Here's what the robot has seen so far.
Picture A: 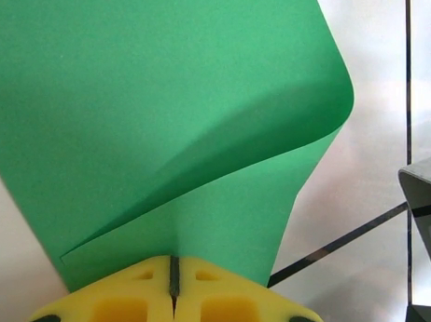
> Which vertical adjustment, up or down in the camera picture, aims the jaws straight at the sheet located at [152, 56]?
up
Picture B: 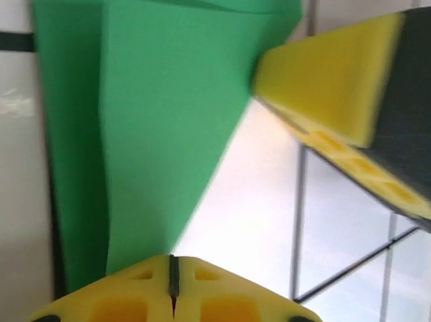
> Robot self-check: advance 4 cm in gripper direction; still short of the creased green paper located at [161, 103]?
nope
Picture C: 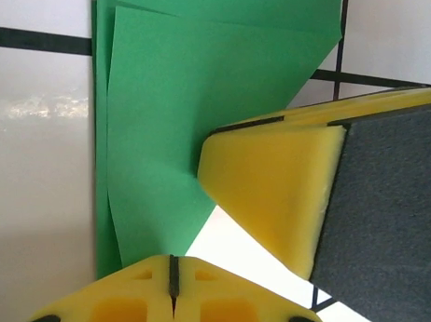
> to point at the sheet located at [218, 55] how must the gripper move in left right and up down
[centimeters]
1.3 to the right, then 4.7 up
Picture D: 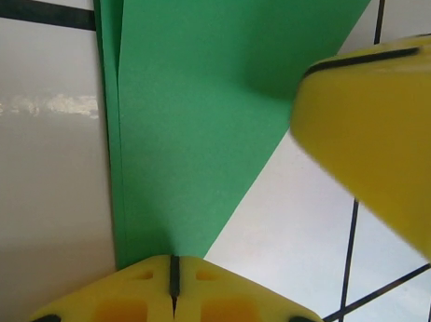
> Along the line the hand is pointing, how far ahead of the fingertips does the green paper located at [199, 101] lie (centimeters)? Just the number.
1.7
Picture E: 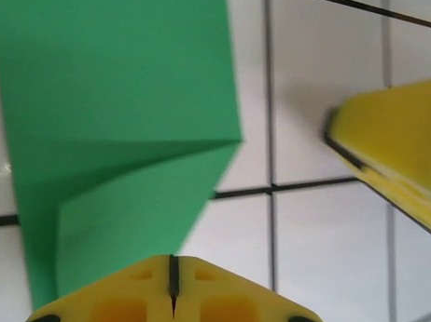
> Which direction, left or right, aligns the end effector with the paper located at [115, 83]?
left
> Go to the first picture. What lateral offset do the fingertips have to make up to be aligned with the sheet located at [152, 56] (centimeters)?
0.5 to the left
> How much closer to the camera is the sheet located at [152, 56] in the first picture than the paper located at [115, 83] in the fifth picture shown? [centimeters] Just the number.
4.9
